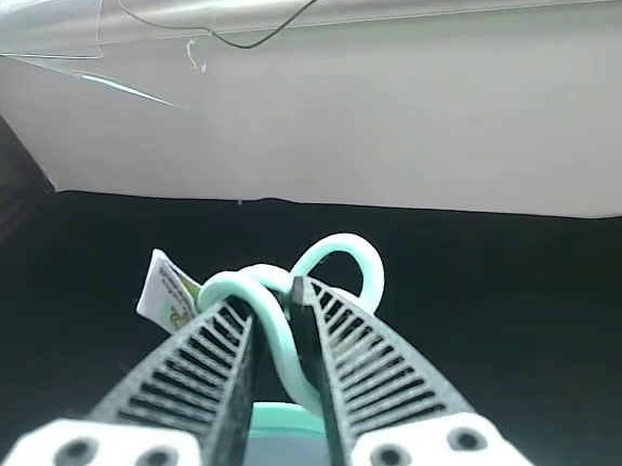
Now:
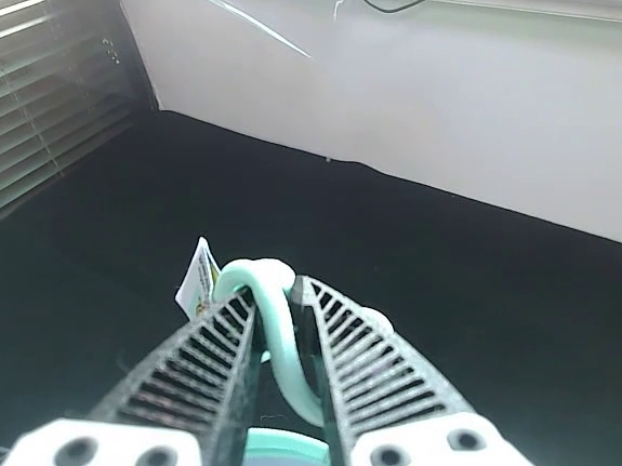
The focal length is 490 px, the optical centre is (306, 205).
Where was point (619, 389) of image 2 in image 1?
[569, 362]
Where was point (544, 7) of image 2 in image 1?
[394, 13]
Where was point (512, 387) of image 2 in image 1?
[468, 389]
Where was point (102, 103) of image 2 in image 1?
out of view
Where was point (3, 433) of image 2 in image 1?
out of view
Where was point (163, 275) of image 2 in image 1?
[89, 370]
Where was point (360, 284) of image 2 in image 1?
hidden
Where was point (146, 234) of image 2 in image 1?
[63, 329]
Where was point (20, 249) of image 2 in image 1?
out of view
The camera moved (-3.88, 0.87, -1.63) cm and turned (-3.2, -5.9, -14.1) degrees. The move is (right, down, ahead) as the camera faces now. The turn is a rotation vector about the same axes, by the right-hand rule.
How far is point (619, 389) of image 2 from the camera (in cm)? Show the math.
Match in image 1: (569, 362)
Lens distortion: small
With the camera's turn undone = (569, 362) rotated by (3.2, 5.9, 14.1) degrees = (585, 408)
Shift in x = 585 − 619 = -34 px
Pixels from centre = 585 − 306 = 279 px
Depth = (focal length × move right − pixels from centre × move ahead) / shift = (490 × (-3.88) − 279 × (-1.63)) / (-34) = (-1901.2 − (-454.77)) / (-34) = -1446.43 / (-34) = 42.5 cm
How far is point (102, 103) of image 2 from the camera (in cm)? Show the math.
Match in image 1: out of view, so can't triangulate
Depth by eye ≈ 68.1 cm
